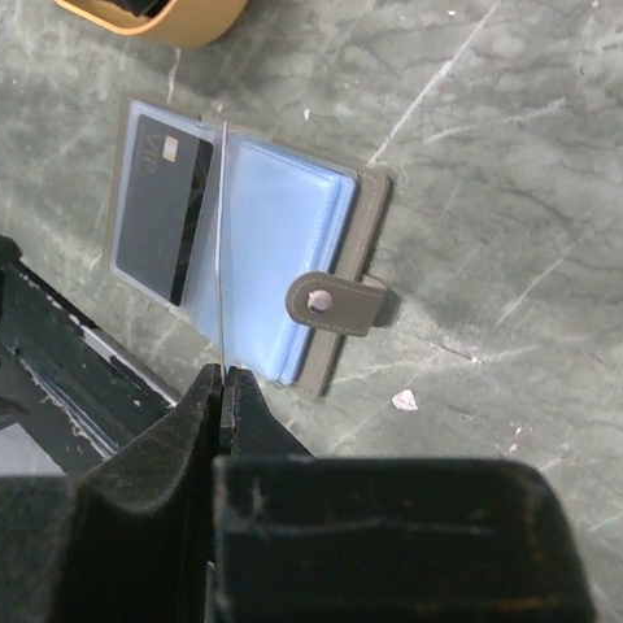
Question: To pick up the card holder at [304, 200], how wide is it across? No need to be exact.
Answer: 10 cm

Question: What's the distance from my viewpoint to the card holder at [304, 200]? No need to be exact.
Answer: 23 cm

